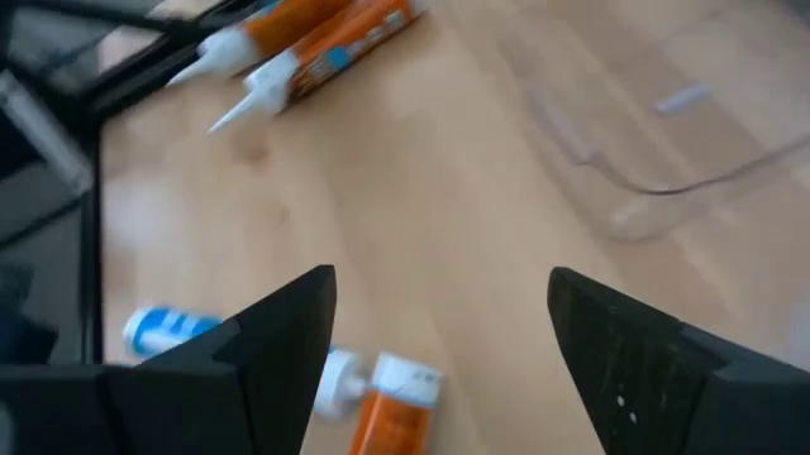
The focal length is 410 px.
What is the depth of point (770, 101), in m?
0.308
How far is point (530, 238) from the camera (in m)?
0.326
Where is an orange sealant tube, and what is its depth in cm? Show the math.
Pixel: (406, 383)
Opposite edges: (363, 402), (429, 420)
Span in pixels = √((429 - 363)² + (420 - 402)²) = 68 px
Actual span ≈ 4.4 cm
Depth = focal length × actual span / span in pixels = 410 × 4.4 / 68 = 26.5 cm
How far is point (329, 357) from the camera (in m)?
0.292
